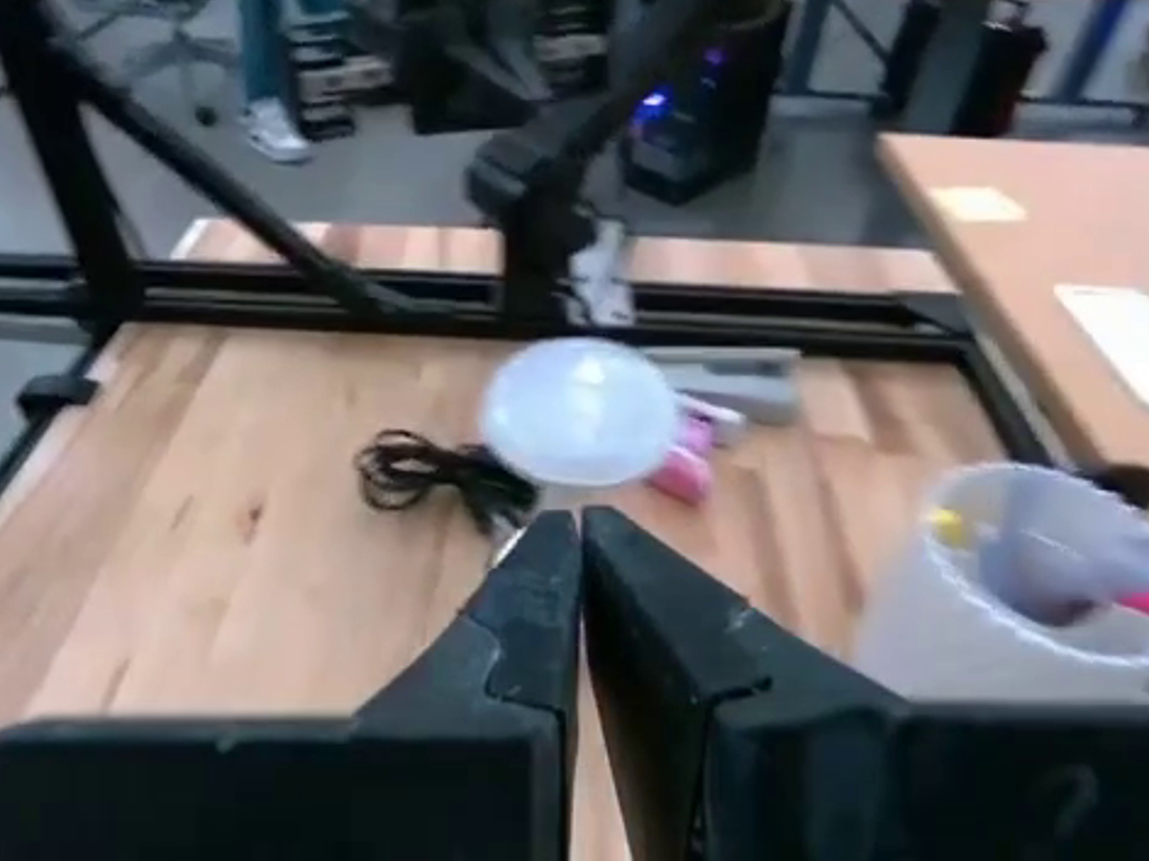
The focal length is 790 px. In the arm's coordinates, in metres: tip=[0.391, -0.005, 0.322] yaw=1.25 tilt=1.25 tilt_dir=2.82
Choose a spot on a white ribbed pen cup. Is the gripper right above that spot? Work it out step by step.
White ribbed pen cup: at (950, 645)
Where the gripper would land: below the picture
Gap right in the picture ~ 0.195 m
Gap up in the picture ~ 0.142 m
Picture right, in the arm's axes = (cos(yaw), sin(yaw)) = (cos(1.25), sin(1.25)) = (0.315, 0.949)
Picture up, in the arm's axes = (-sin(yaw), cos(yaw)) = (-0.949, 0.315)
Move = gap right * picture right + gap up * picture up = 0.195 * (0.315, 0.949) + 0.142 * (-0.949, 0.315) = (-0.073, 0.230) m
Target = tip + move = (0.391, -0.005) + (-0.073, 0.230) = (0.318, 0.225) m
Distance to move = sqrt((-0.073)**2 + 0.230**2) = 0.241 m
Lined up (within 0.02 m)? 0.241 >= 0.02, so no
